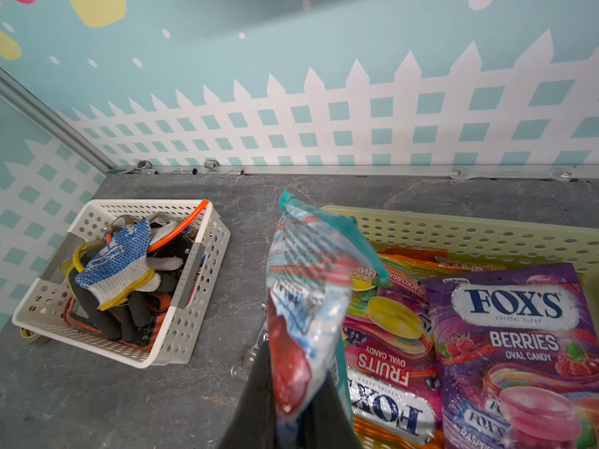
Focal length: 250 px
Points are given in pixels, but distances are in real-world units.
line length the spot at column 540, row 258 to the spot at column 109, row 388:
568 mm.
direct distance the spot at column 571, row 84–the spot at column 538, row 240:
182 mm.
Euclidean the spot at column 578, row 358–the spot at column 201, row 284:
395 mm.
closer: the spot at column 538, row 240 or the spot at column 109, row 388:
The spot at column 538, row 240.
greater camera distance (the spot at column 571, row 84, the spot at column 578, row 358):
The spot at column 571, row 84.
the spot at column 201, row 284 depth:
359 mm.
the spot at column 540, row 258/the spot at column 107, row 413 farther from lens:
The spot at column 107, row 413.
